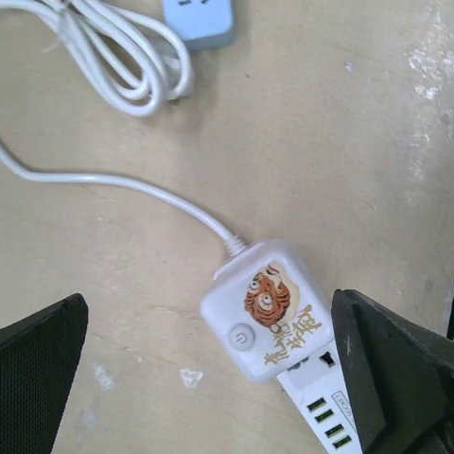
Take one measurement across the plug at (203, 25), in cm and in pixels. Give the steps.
Real span ≈ 4.3 cm
Endpoints: (167, 25), (234, 25)
Apparent span = 234 − 167 = 67 px
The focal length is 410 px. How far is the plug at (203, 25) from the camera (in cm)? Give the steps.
Distance = focal length × real span ÷ apparent span = 410 × 4.3 ÷ 67 = 26.3 cm
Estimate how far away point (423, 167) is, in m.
0.282
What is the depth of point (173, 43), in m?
0.254
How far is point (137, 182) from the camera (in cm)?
29.8
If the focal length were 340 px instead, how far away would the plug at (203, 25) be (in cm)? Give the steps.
Distance = focal length × real span ÷ apparent span = 340 × 4.3 ÷ 67 = 21.8 cm
